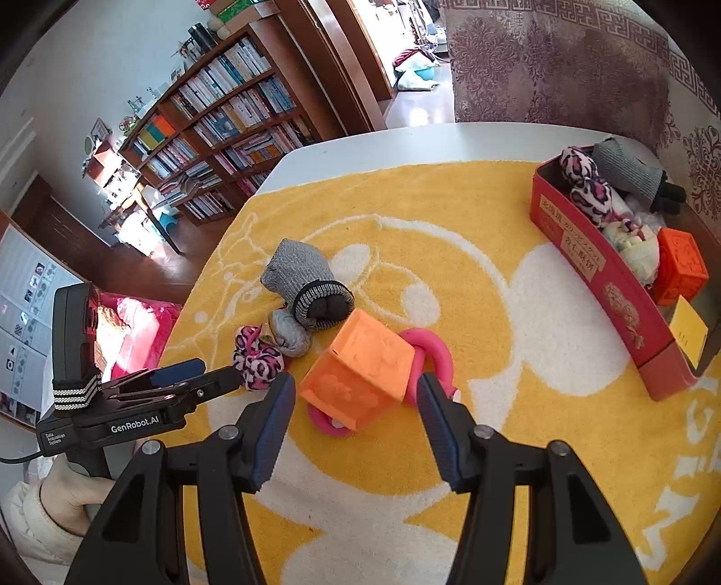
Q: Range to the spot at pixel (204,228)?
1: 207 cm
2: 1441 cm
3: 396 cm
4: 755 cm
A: 1
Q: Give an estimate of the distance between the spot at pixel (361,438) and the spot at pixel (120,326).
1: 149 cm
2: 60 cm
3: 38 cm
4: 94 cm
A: 1
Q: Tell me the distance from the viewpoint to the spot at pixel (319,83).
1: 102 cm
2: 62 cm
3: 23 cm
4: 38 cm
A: 1
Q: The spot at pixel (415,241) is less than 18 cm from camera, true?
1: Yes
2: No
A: 2
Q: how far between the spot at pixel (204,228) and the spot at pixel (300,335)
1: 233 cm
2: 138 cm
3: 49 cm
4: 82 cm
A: 1
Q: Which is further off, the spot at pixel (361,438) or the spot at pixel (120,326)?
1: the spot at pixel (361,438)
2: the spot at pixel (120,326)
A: 2
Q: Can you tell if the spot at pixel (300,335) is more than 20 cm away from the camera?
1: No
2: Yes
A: 2
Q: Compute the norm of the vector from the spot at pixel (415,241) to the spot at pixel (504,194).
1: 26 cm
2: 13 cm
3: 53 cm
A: 2
